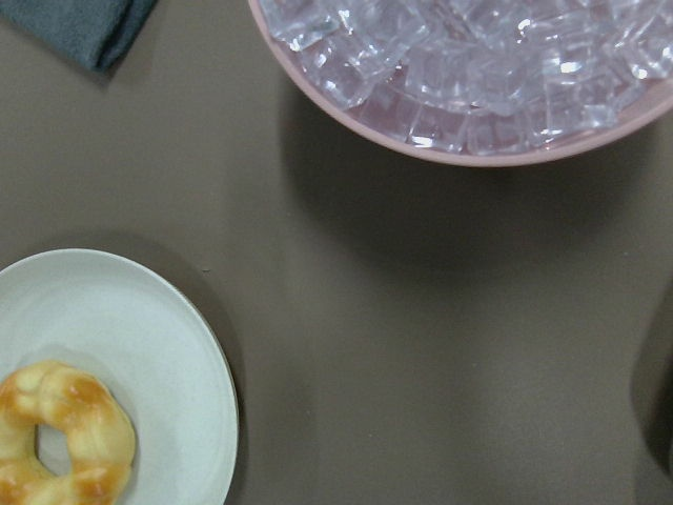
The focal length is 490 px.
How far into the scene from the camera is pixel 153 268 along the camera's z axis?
31.0 centimetres

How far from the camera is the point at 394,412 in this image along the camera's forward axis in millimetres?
282

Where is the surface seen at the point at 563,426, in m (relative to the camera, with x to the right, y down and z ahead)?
(0.123, 0.096, 0.264)

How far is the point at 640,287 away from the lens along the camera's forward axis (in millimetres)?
258

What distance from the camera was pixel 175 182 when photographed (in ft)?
1.008

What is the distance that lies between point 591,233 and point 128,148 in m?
0.282

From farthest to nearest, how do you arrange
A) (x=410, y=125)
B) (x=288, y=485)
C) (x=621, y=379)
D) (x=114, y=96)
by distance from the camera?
(x=114, y=96), (x=288, y=485), (x=621, y=379), (x=410, y=125)

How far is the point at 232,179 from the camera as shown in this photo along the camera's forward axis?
0.984 feet

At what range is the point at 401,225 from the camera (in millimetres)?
281

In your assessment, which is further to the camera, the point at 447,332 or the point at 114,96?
the point at 114,96

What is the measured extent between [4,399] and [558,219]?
341mm

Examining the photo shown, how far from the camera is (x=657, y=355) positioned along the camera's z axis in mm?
257

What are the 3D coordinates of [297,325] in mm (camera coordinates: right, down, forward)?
(-25, 45, 293)

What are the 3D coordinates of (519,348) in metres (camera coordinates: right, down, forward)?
(0.101, 0.054, 0.269)

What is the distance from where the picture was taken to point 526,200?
0.882 feet

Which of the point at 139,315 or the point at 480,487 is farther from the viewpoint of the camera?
the point at 139,315

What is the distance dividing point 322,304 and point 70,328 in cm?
16.7

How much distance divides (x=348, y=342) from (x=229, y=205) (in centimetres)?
11.1

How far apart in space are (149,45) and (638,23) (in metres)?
0.272

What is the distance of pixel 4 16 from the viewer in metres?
0.329

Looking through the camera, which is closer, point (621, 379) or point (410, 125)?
point (410, 125)

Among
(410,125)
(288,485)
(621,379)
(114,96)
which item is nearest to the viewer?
(410,125)

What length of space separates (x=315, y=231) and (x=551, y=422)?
6.65 inches
